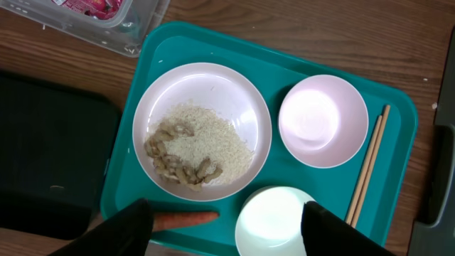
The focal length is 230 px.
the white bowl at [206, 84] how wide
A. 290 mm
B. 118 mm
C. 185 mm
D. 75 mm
C
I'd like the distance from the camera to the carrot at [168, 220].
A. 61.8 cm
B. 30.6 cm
B
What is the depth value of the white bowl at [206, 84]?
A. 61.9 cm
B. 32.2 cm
B
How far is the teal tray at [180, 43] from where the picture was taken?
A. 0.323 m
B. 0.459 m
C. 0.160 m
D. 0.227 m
A
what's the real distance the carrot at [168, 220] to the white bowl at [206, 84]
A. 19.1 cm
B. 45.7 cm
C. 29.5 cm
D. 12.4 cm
A
